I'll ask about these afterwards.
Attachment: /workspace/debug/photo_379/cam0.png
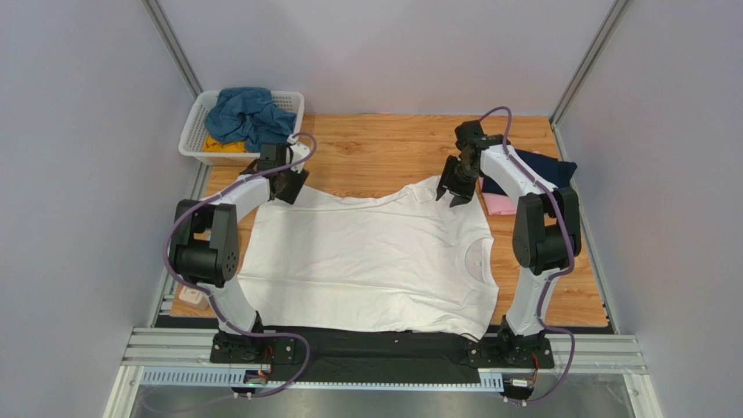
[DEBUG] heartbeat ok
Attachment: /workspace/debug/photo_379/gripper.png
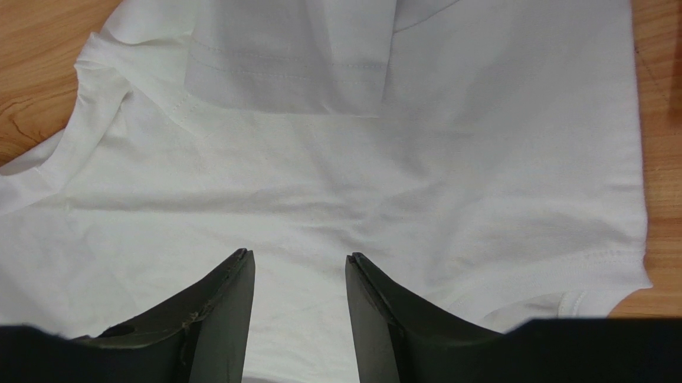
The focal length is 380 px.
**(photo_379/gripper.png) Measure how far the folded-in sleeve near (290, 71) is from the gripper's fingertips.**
about 0.074 m

